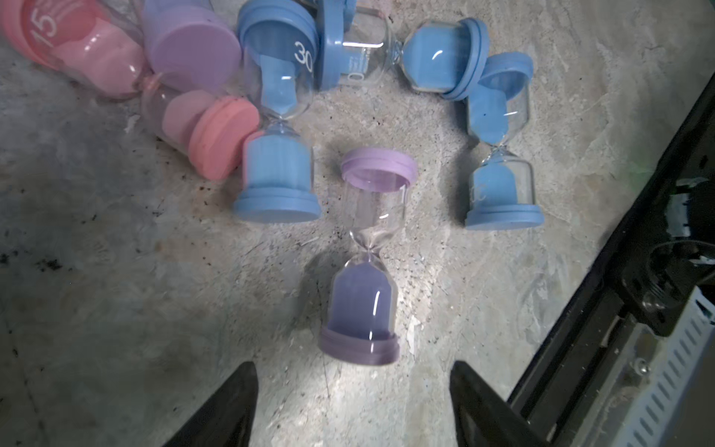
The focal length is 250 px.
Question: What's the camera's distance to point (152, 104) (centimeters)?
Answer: The depth is 13.2 cm.

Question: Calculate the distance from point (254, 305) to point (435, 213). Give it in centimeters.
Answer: About 13.4 cm, straight-line.

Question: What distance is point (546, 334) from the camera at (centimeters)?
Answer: The camera is 19.4 cm from point (546, 334).

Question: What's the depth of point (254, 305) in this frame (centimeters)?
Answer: Close to 14.9 cm.

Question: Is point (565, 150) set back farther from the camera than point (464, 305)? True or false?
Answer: true

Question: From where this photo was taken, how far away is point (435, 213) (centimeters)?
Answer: About 18.1 cm from the camera.

